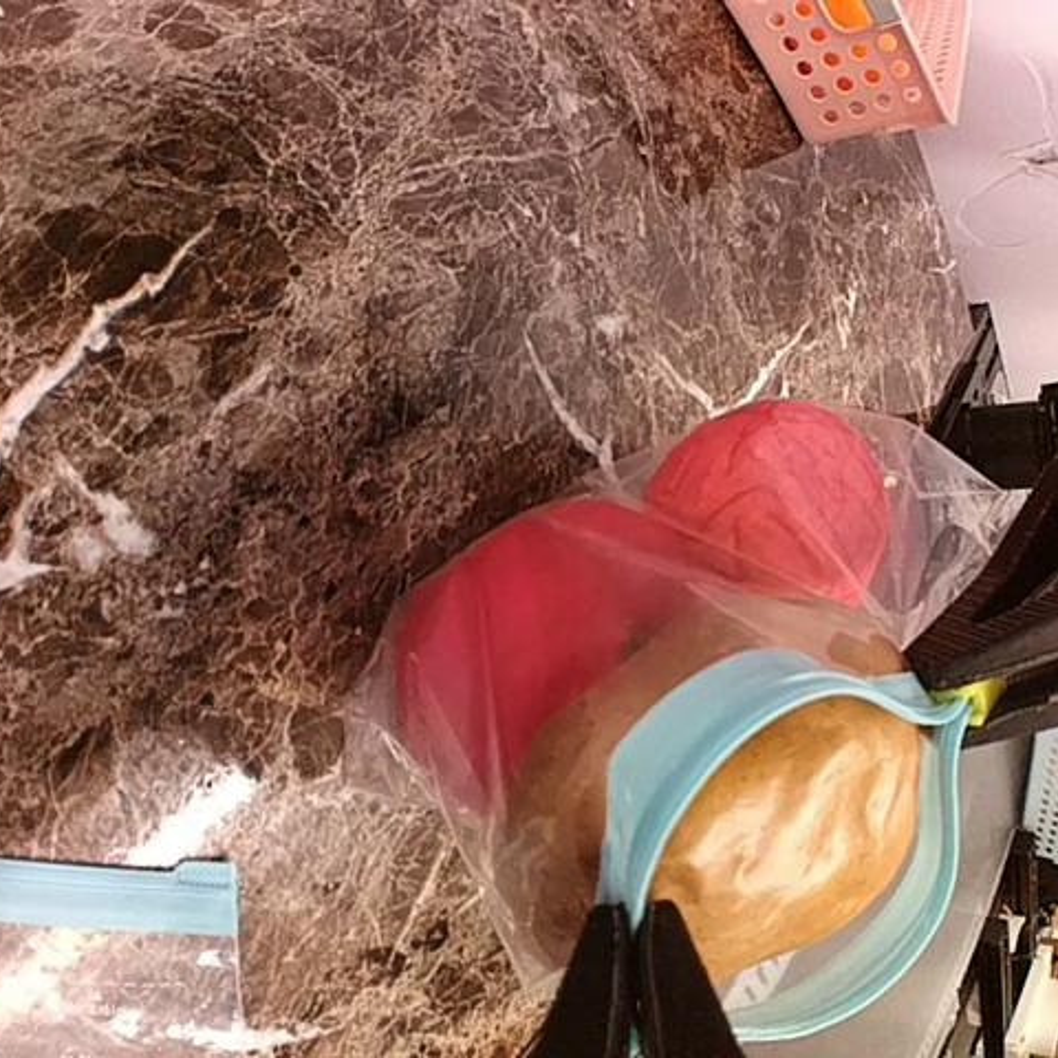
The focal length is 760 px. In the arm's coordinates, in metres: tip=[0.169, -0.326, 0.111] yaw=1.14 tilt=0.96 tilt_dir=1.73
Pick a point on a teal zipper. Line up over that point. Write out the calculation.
Teal zipper: pixel (192, 898)
Going straight down, the gripper lands at: (547, 899)
Gap right in the picture ≈ -0.031 m
Gap up in the picture ≈ -0.021 m
Picture right, in the arm's axes = (cos(yaw), sin(yaw)) = (cos(1.14), sin(1.14)) = (0.418, 0.909)
Picture up, in the arm's axes = (-sin(yaw), cos(yaw)) = (-0.909, 0.418)
Move = gap right × picture right + gap up × picture up = -0.031 × (0.418, 0.909) + (-0.021) × (-0.909, 0.418) = (0.006, -0.037) m
Target = tip + move = (0.169, -0.326) + (0.006, -0.037) = (0.175, -0.363) m
Length of the move = √(0.006² + (-0.037)²) = 0.037 m
Lined up before the move (within 0.02 m)? 0.037 ≥ 0.02, so no
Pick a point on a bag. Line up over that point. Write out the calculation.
Bag: pixel (649, 695)
Going straight down, the gripper lands at: (547, 899)
Gap right in the picture ≈ 0.007 m
Gap up in the picture ≈ 0.032 m
Picture right, in the arm's axes = (cos(yaw), sin(yaw)) = (cos(1.14), sin(1.14)) = (0.418, 0.909)
Picture up, in the arm's axes = (-sin(yaw), cos(yaw)) = (-0.909, 0.418)
Move = gap right × picture right + gap up × picture up = 0.007 × (0.418, 0.909) + 0.032 × (-0.909, 0.418) = (-0.026, 0.020) m
Target = tip + move = (0.169, -0.326) + (-0.026, 0.020) = (0.143, -0.306) m
Length of the move = √((-0.026)² + 0.020²) = 0.033 m
Lined up before the move (within 0.02 m)? 0.033 ≥ 0.02, so no
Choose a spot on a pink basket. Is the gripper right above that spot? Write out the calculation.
Pink basket: pixel (860, 67)
Going straight down, the gripper lands at: (547, 899)
Gap right in the picture ≈ 0.225 m
Gap up in the picture ≈ 0.285 m
Picture right, in the arm's axes = (cos(yaw), sin(yaw)) = (cos(1.14), sin(1.14)) = (0.418, 0.909)
Picture up, in the arm's axes = (-sin(yaw), cos(yaw)) = (-0.909, 0.418)
Move = gap right × picture right + gap up × picture up = 0.225 × (0.418, 0.909) + 0.285 × (-0.909, 0.418) = (-0.165, 0.324) m
Target = tip + move = (0.169, -0.326) + (-0.165, 0.324) = (0.004, -0.002) m
Length of the move = √((-0.165)² + 0.324²) = 0.364 m
Lined up (within 0.02 m)? 0.364 ≥ 0.02, so no
